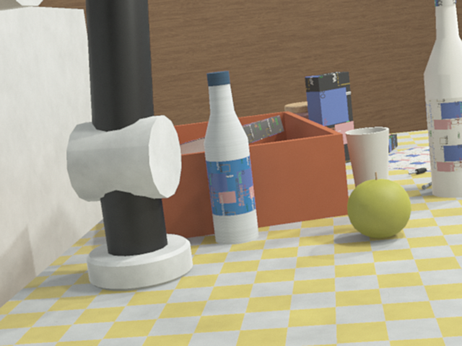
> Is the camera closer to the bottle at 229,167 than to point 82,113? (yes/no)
yes
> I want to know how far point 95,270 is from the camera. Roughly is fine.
36 inches
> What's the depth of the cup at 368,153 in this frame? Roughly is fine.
46 inches
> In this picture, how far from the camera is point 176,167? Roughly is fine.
38 inches
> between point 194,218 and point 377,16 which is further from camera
point 377,16
